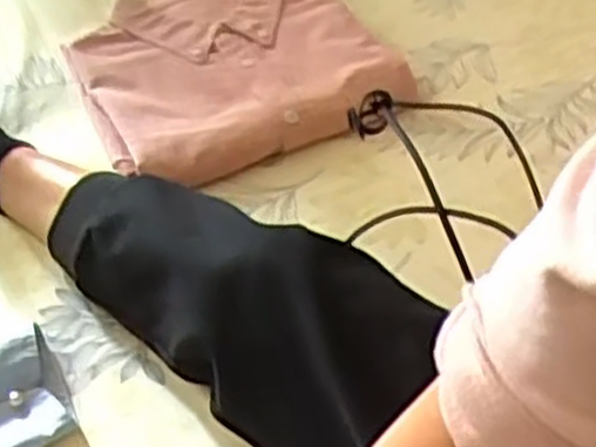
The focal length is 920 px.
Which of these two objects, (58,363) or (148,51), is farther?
(148,51)

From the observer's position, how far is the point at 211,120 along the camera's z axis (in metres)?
0.865

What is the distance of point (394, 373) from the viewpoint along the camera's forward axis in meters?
0.512

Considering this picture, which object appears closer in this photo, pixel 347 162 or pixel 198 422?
pixel 198 422

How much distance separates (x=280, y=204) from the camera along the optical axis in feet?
2.636

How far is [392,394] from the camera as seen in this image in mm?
504

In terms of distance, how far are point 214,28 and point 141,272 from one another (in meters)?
0.379

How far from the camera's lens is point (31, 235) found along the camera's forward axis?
793 millimetres

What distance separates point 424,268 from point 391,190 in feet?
0.293

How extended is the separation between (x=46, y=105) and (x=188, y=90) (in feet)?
0.534

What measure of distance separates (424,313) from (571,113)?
393mm

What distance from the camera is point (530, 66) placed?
93.5 centimetres

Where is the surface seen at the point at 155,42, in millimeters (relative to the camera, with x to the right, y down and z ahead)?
(-149, -189, 954)

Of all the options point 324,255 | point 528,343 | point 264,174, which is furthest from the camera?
point 264,174

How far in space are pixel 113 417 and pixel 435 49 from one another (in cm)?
52.1

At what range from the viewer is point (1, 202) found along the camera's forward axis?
0.822m

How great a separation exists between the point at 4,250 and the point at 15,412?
0.631 feet

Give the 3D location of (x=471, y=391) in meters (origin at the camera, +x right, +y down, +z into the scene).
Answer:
(0.062, 0.060, 0.331)

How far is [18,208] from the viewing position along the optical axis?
0.808m

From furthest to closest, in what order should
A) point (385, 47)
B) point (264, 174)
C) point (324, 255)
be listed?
1. point (385, 47)
2. point (264, 174)
3. point (324, 255)

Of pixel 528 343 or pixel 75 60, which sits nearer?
pixel 528 343

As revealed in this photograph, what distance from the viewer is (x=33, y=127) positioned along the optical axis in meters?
0.944

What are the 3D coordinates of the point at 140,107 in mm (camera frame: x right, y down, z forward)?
(-152, -112, 881)
